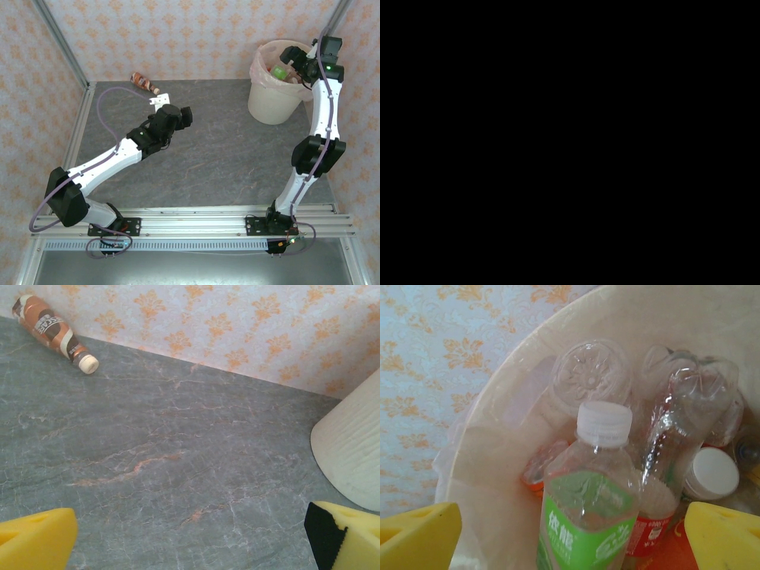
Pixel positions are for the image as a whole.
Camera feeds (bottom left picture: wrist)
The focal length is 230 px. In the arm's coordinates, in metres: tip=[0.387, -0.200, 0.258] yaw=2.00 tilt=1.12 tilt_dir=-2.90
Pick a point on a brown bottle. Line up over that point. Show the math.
Brown bottle: pixel (53, 331)
Going straight down, the gripper lands at: (122, 569)
Offset right in the image ≈ -0.177 m
Offset up in the image ≈ 0.338 m
Image right, in the arm's axes = (cos(yaw), sin(yaw)) = (cos(2.00), sin(2.00)) = (-0.416, 0.909)
Image up, in the arm's axes = (-sin(yaw), cos(yaw)) = (-0.909, -0.416)
Move = offset right * image right + offset up * image up = -0.177 * (-0.416, 0.909) + 0.338 * (-0.909, -0.416) = (-0.234, -0.302) m
Goal = tip + move = (0.387, -0.200) + (-0.234, -0.302) = (0.153, -0.502) m
Distance to move = sqrt((-0.234)^2 + (-0.302)^2) = 0.382 m
Already lined up (within 0.02 m)? 0.382 >= 0.02, so no
